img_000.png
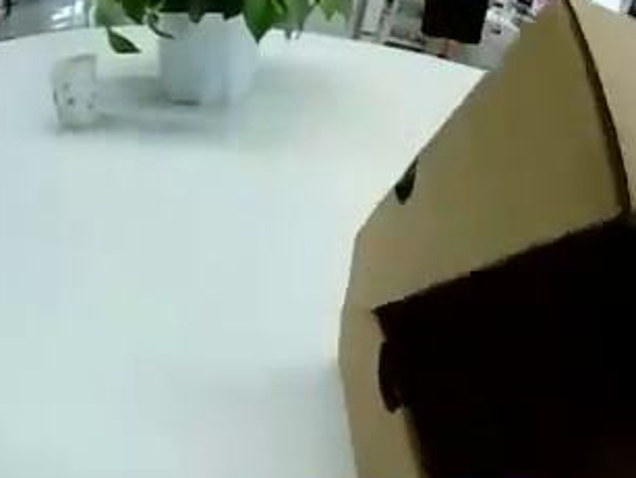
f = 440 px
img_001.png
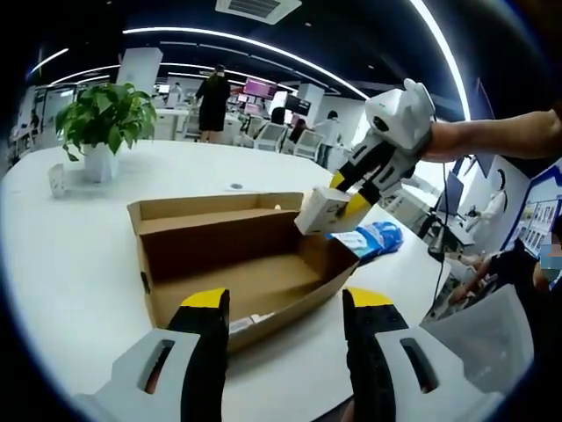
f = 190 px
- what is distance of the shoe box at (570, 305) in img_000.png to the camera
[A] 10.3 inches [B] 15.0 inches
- [A]
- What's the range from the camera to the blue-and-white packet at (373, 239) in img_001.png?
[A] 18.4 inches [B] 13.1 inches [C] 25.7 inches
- [A]
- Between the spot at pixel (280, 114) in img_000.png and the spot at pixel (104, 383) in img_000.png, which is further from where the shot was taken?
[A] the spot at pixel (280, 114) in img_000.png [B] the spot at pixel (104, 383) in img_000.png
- [A]
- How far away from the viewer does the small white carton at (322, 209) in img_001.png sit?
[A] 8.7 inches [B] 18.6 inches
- [A]
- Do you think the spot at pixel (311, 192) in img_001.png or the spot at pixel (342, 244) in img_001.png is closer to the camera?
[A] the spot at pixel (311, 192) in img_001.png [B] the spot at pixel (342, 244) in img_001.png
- [B]
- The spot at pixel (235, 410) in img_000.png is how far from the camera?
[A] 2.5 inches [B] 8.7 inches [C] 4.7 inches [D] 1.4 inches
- [B]
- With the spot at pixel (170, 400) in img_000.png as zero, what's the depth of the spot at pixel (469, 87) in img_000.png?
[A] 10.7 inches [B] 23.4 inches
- [B]
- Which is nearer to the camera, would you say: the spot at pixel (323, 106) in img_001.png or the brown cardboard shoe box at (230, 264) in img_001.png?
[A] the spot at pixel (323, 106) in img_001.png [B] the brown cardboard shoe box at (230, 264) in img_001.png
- [B]
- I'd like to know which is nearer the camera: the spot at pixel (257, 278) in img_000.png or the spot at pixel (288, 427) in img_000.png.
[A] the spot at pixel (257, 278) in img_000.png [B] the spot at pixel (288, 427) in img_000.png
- [B]
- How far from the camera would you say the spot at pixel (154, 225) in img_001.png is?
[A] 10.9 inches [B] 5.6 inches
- [A]
